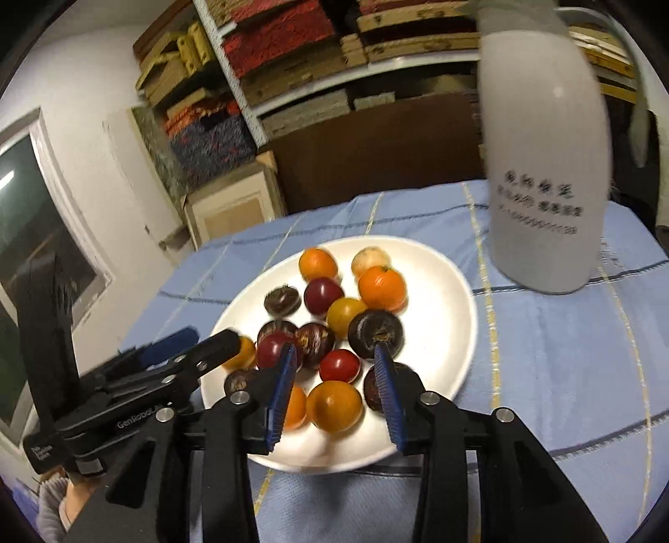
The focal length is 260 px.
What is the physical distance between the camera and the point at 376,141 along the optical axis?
856mm

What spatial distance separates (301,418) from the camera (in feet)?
0.55

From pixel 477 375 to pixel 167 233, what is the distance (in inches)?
59.78

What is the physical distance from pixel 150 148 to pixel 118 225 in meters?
0.48

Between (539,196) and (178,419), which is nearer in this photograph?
(178,419)

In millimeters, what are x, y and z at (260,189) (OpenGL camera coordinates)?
(-334, 420, -1049)

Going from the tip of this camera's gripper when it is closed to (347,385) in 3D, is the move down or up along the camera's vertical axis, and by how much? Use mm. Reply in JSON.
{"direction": "down", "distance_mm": 31}

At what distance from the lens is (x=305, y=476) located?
0.15 meters

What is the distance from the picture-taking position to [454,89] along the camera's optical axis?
0.68 metres

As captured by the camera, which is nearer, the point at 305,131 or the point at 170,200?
the point at 305,131

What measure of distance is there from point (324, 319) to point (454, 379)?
5.85 inches

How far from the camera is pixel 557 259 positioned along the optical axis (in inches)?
6.51

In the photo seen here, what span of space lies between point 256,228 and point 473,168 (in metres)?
0.81

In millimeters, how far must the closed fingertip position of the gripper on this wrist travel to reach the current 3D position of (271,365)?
83

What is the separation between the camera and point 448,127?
74.3 cm

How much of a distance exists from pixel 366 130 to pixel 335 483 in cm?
101.0

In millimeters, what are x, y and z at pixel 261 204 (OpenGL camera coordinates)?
(-335, 361, -1081)

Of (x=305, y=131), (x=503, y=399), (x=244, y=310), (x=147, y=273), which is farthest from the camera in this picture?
(x=147, y=273)

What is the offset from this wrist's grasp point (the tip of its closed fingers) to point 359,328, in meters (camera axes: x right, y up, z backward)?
(0.016, 0.004, -0.061)

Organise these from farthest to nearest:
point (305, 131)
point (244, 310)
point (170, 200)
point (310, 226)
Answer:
point (170, 200) → point (305, 131) → point (310, 226) → point (244, 310)

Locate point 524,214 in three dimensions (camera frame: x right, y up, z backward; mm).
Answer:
(160, 60, -170)

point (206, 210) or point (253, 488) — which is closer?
point (253, 488)

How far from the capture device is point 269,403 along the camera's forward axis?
0.08 metres

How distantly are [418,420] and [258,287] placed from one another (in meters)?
0.27

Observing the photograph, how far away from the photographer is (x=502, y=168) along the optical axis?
17.0 centimetres

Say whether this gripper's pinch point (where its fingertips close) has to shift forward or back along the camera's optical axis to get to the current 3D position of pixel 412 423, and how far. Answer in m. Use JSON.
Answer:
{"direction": "back", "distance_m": 0.060}

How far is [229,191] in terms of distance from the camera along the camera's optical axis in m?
1.10
